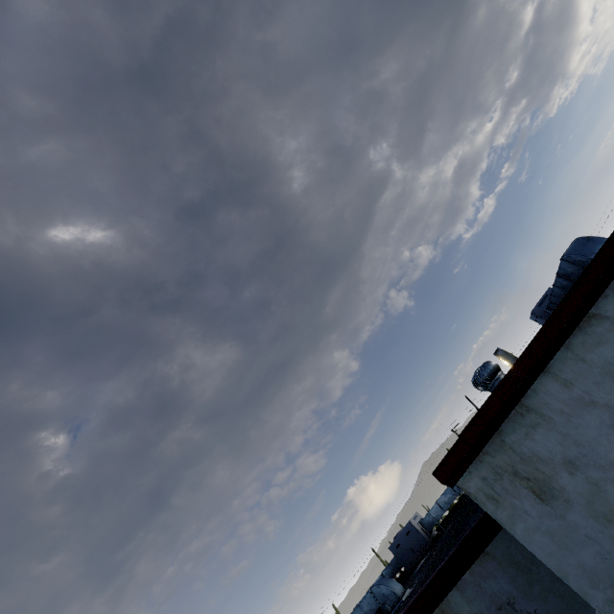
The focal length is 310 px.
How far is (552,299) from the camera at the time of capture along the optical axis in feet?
28.8

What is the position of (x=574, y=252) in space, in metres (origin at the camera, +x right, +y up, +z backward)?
(4.86, 0.99, -5.59)

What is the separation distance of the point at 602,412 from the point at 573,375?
1.33 feet

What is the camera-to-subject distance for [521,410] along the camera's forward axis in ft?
11.6

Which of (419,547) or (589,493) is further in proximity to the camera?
(419,547)

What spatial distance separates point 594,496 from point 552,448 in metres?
0.50

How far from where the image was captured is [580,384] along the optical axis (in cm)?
330

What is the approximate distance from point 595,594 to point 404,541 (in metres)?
10.1

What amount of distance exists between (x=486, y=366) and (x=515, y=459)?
250cm

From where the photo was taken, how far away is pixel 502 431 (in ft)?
11.8

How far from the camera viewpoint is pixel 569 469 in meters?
3.22

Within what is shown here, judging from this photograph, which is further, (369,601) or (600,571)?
(369,601)

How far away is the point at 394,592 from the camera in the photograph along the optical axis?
797 cm

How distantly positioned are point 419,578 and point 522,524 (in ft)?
22.2

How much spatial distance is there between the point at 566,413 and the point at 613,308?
1233 mm

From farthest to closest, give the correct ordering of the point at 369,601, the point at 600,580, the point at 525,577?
the point at 369,601 > the point at 525,577 > the point at 600,580

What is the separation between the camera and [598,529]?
9.91 feet

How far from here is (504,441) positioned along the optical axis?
3.58 meters

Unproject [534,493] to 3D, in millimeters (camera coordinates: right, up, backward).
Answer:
(2476, -2028, -3336)

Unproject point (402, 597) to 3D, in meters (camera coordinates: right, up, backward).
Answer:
(2.46, -7.47, -7.90)

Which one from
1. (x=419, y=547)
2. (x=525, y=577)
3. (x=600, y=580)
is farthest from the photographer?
(x=419, y=547)

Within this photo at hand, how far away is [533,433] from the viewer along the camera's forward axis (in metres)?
3.44

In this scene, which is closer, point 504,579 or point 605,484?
point 605,484
